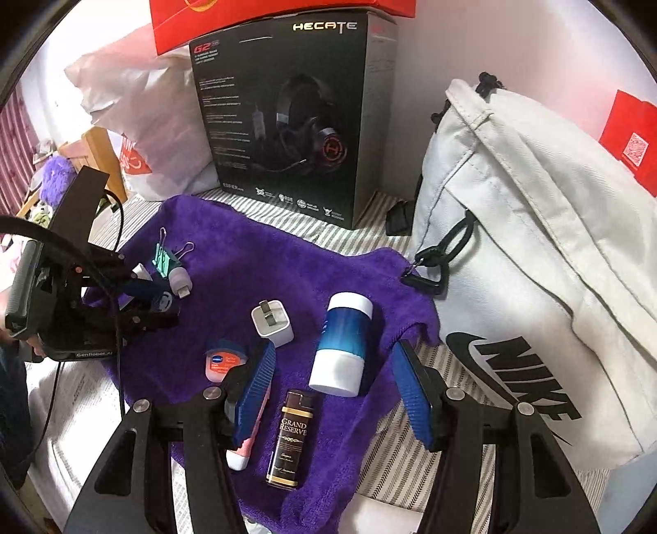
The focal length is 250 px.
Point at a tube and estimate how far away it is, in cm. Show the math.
Location: (341, 345)
Edge pixels: (319, 338), (367, 349)
Span in pixels = √((367 − 319)² + (349 − 338)²) = 49 px
True span ≈ 3.5 cm
Depth = focal length × true span ÷ span in pixels = 250 × 3.5 ÷ 49 = 17.9 cm
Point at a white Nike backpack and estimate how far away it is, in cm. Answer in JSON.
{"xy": [534, 246], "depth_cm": 11.3}
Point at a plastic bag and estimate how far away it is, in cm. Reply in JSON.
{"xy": [143, 123], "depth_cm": 19.2}
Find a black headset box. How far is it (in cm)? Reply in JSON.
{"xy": [287, 123], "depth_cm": 20.9}
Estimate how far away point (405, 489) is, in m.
0.14
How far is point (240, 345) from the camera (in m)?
0.19
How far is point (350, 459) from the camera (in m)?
0.13
